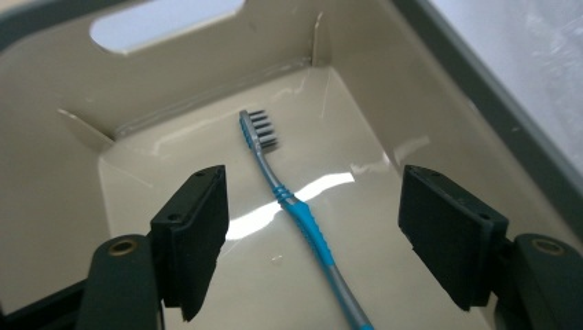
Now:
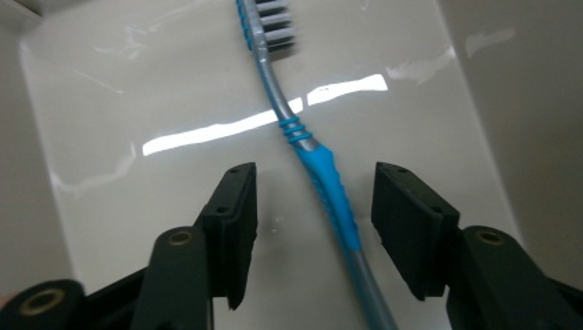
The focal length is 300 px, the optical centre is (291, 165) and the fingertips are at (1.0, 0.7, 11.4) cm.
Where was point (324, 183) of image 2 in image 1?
[304, 224]
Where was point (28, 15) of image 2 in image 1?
[108, 141]
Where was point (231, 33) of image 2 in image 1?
[237, 140]
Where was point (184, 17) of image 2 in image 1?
[205, 132]
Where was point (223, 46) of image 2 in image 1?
[232, 148]
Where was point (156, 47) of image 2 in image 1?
[183, 152]
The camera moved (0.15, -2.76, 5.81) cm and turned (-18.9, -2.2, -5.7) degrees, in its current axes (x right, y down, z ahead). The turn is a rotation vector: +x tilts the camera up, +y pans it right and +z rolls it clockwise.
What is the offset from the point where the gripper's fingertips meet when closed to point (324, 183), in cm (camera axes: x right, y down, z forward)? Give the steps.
Same point in image 1: (304, 224)
Lens distortion: small
Corrected for the turn = (304, 224) rotated by (18.9, 2.2, 5.7) degrees = (315, 126)
Parallax in y = 126 - 183 = -57 px
Pixels from centre = 126 - 165 = -39 px
Depth = (focal length · move down - pixels from centre · move ahead) / parallax = (300 · (-2.76) - (-39) · 5.81) / (-57) = (-828 - (-226.59)) / (-57) = -601.41 / (-57) = 10.6 cm
Right of the camera = (x - centre x) · depth / focal length = (324 - 291) · 10.6 / 300 = 1.2 cm
Down from the camera = (y - centre y) · depth / focal length = (183 - 165) · 10.6 / 300 = 0.6 cm
From the fingertips = (right, down, depth) - fingertips = (1.2, 0.6, 10.6) - (1.0, 0.7, 11.4) = (0.2, -0.1, -0.8) cm
Between the fingers? yes
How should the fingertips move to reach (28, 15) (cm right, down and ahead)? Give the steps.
Same point in image 1: (108, 141)
Lens distortion: small
Corrected for the turn = (108, 141) rotated by (18.9, 2.2, 5.7) degrees = (116, 17)
Parallax in x = 116 - 28 = 88 px
Pixels from centre = 116 - 291 = -175 px
Depth = (focal length · move right - pixels from centre · move ahead) / parallax = (300 · 0.15 - (-175) · 5.81) / 88 = (45 - (-1016.75)) / 88 = 1061.75 / 88 = 12.1 cm
Right of the camera = (x - centre x) · depth / focal length = (28 - 291) · 12.1 / 300 = -10.6 cm
Down from the camera = (y - centre y) · depth / focal length = (15 - 165) · 12.1 / 300 = -6.0 cm
From the fingertips = (right, down, depth) - fingertips = (-10.6, -6.0, 12.1) - (1.0, 0.7, 11.4) = (-11.6, -6.7, 0.7) cm
Between the fingers? no
